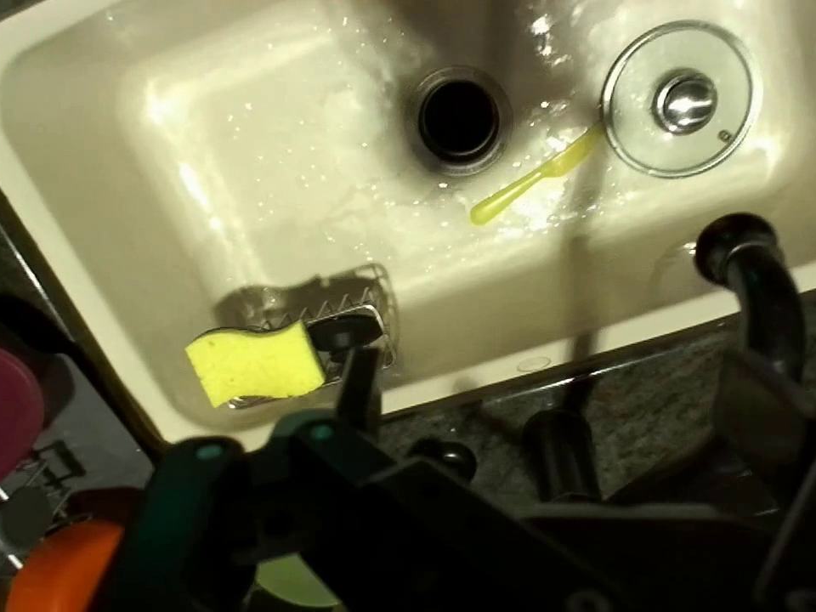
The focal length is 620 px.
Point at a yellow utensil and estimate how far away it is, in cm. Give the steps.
Location: (535, 181)
Edges: (472, 222), (593, 139)
Size in pixels = √((593 - 472)² + (222 - 139)²) = 147 px
True size ≈ 15.4 cm
Distance = focal length · true size / size in pixels = 620 · 15.4 / 147 = 65.0 cm
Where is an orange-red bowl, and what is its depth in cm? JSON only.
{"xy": [63, 569], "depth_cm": 46.5}
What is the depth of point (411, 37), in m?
0.63
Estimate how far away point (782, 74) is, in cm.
59.5
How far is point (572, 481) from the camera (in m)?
0.46
